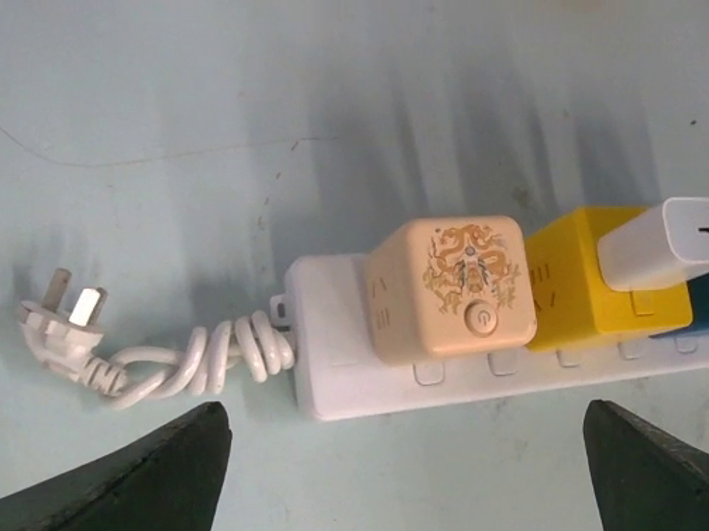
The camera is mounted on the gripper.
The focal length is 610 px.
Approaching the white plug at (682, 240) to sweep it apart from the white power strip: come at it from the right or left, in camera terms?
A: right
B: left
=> B: left
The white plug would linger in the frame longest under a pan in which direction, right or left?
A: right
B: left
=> A: right
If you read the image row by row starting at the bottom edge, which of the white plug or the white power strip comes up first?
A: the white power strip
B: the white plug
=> A: the white power strip
